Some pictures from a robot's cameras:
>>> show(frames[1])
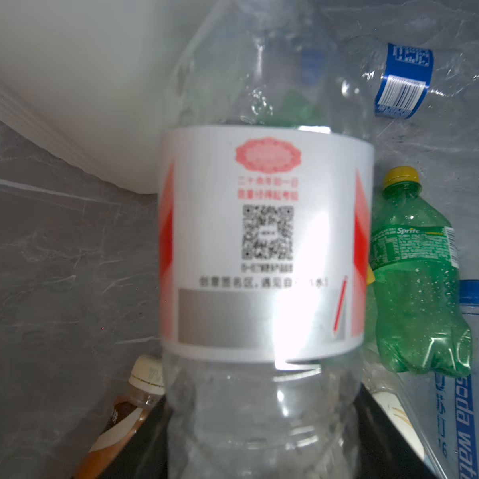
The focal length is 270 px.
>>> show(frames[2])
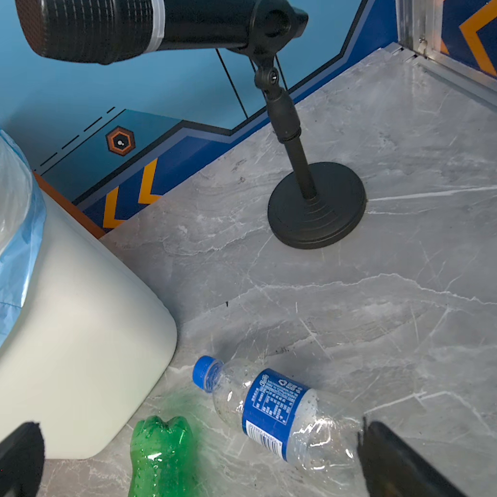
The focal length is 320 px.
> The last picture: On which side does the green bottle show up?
left
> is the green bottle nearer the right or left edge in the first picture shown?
right
